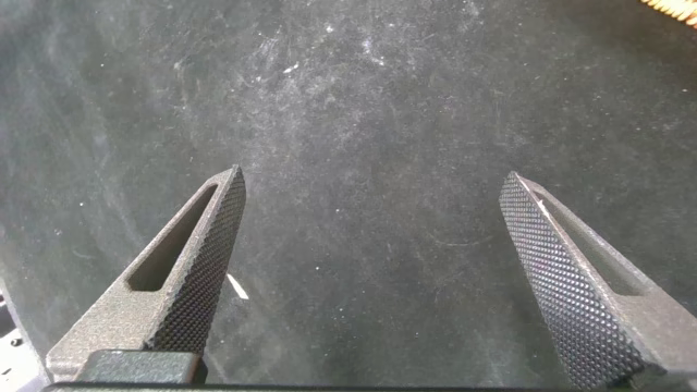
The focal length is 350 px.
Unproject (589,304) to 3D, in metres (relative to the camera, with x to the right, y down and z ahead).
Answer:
(0.053, 0.023, 0.076)

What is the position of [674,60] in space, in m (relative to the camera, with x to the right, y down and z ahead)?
(0.150, -0.064, 0.160)

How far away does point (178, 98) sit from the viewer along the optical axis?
268 mm

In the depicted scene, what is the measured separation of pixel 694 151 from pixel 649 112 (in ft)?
0.08

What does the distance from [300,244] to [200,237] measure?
0.12m

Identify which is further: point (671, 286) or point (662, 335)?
point (671, 286)

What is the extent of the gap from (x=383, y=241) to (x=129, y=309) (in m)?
0.14

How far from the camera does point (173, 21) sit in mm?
280

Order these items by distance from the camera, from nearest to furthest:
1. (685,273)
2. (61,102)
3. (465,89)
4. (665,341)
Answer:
(665,341) → (685,273) → (465,89) → (61,102)

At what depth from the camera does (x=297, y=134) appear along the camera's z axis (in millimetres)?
226

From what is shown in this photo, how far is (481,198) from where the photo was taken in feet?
0.60

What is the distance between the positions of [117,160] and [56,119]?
9.6 cm

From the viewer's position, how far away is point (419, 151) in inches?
7.76

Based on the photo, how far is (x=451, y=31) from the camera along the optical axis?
19.9cm

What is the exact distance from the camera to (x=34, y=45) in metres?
0.34

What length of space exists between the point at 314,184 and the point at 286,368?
0.364 ft

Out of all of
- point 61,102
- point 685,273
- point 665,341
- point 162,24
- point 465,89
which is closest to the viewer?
point 665,341

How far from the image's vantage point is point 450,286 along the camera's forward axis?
0.18m

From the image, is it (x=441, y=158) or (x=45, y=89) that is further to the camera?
(x=45, y=89)

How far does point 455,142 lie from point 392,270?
0.255ft

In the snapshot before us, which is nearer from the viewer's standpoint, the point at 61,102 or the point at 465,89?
the point at 465,89

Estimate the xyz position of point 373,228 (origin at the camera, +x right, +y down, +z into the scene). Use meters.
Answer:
(0.015, 0.016, 0.201)

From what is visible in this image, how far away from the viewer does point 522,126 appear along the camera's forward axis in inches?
7.09
